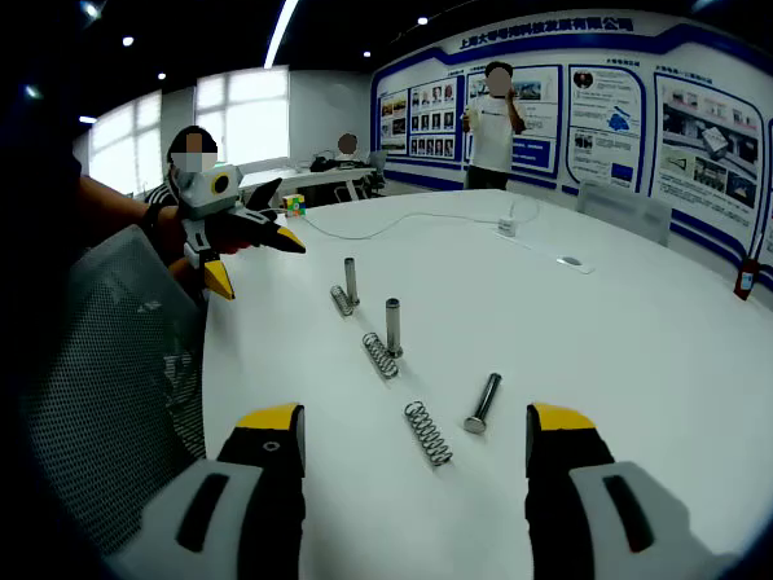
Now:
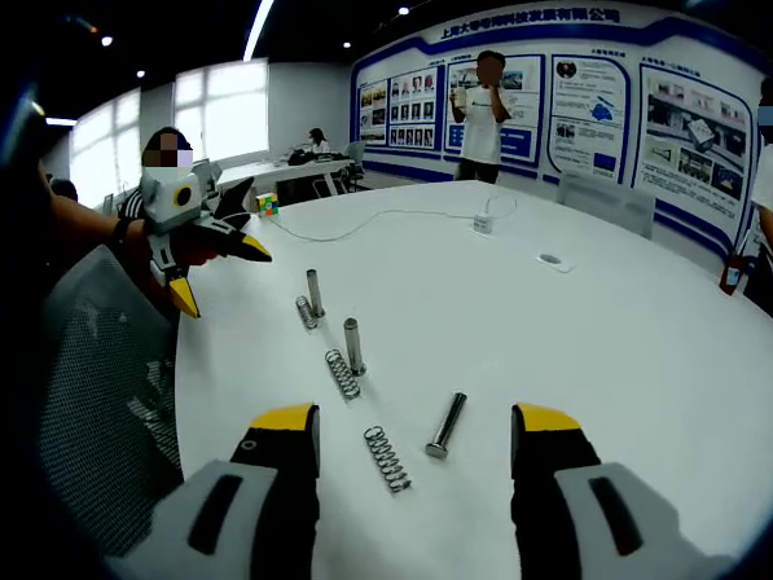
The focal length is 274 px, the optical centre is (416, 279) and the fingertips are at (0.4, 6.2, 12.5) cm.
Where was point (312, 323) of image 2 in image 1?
[348, 310]
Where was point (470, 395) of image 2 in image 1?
[504, 377]
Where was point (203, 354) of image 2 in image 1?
[233, 336]
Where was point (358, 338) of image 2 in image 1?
[398, 319]
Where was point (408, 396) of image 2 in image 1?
[445, 376]
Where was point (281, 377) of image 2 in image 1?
[314, 360]
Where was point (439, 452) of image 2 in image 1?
[478, 427]
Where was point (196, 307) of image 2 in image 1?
[230, 288]
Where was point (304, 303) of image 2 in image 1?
[339, 292]
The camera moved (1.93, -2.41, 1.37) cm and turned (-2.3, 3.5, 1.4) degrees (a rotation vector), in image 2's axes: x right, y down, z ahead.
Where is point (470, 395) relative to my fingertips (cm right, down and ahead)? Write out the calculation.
Same point in image 1: (504, 377)
Lens distortion: small
Corrected for the turn = (504, 377) rotated by (2.3, -3.5, -1.4) degrees = (487, 361)
Shift in y = 361 − 395 = -34 px
Pixels from centre = 361 − 279 = 82 px
Depth = (focal length × move down − pixels from centre × move ahead) / shift = (274 × (-2.41) − 82 × 1.37) / (-34) = (-660.34 − 112.34) / (-34) = -772.68 / (-34) = 22.7 cm
Right of the camera ≈ 4.9 cm
Down from the camera ≈ 10.4 cm
From the fingertips = (right, down, depth) − fingertips = (4.9, 10.4, 22.7) − (0.4, 6.2, 12.5) = (4.5, 4.2, 10.2) cm
Would closing now pinch that exact spot? no
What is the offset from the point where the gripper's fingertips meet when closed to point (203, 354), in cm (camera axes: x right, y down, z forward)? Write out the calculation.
Same point in image 1: (233, 336)
Lens distortion: too large to triangulate
Depth by eye ≈ 22.9 cm
Right of the camera ≈ -23.8 cm
Down from the camera ≈ 8.3 cm
From the fingertips = (right, down, depth) − fingertips = (-23.8, 8.3, 22.9) − (0.4, 6.2, 12.5) = (-24.2, 2.1, 10.4) cm
Would closing now pinch that exact spot? no
